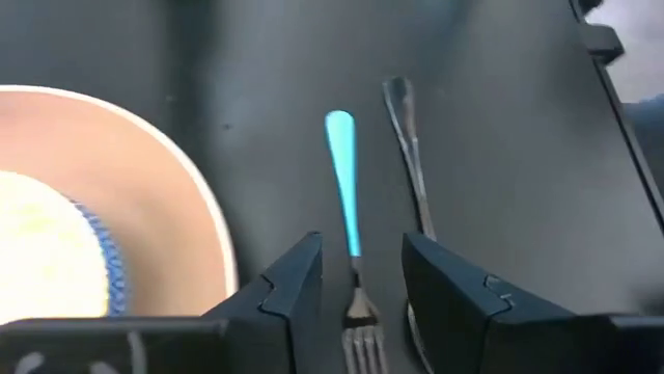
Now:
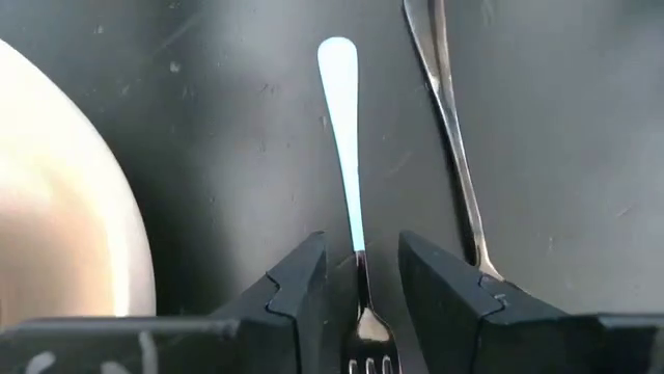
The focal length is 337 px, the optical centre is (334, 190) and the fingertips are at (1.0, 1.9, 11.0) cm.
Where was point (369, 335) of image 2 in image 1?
[363, 315]
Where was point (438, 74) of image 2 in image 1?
[407, 137]
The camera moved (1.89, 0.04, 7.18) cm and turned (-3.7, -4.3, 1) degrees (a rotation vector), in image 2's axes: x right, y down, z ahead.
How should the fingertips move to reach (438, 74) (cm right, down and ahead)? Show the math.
Same point in image 1: (407, 137)
Lens distortion: small
With the camera's turn undone = (407, 137) rotated by (3.7, 4.3, -1) degrees = (434, 112)
Disparity in y = 112 − 74 = 38 px
Pixels from centre = 112 − 190 = -78 px
Depth = (focal length × move down − pixels from centre × move ahead) / disparity = (337 × 0.04 − (-78) × 7.18) / 38 = (13.48 − (-560.04)) / 38 = 573.52 / 38 = 15.1 cm
Right of the camera = (x − centre x) × depth / focal length = (438 − 334) × 15.1 / 337 = 4.7 cm
Down from the camera = (y − centre y) × depth / focal length = (74 − 190) × 15.1 / 337 = -5.2 cm
From the fingertips = (right, down, depth) − fingertips = (4.7, -5.2, 15.1) − (1.0, 1.9, 11.0) = (3.7, -7.1, 4.1) cm
Between the fingers? no
